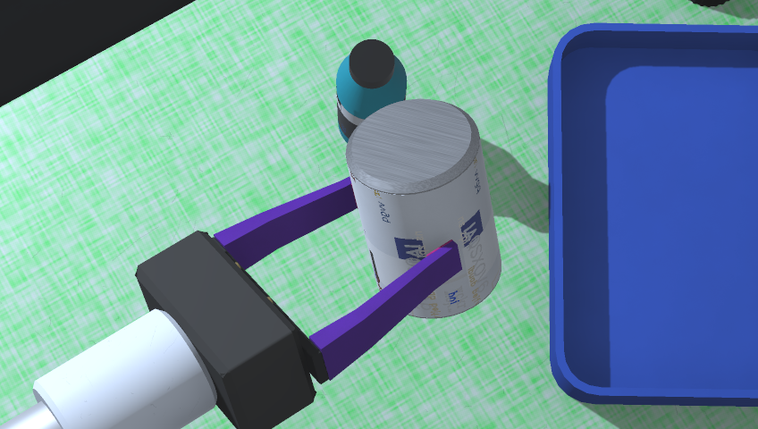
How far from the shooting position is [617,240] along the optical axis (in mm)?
1298

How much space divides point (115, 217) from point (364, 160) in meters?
0.365

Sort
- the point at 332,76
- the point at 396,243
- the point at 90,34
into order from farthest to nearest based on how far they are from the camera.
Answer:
1. the point at 90,34
2. the point at 332,76
3. the point at 396,243

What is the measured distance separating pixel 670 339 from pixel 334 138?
0.915 ft

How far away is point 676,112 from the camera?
132.2cm

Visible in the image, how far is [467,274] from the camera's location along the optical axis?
1.023 m

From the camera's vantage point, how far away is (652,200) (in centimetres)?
130.6

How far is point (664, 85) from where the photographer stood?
132.7cm

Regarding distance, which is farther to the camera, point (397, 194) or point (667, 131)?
point (667, 131)

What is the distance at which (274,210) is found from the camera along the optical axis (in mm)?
1034

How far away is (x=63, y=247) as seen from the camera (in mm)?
1297

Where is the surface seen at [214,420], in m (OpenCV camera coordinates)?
(-0.114, 0.143, 1.267)

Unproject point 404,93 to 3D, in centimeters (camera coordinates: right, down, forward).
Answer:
(1.7, -8.2, 123.2)

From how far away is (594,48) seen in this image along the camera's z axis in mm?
1334

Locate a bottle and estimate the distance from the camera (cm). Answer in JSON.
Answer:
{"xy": [367, 83], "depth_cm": 119.2}

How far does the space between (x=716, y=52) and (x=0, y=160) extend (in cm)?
52.6

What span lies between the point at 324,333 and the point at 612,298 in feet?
1.245

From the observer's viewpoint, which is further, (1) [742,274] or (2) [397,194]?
(1) [742,274]
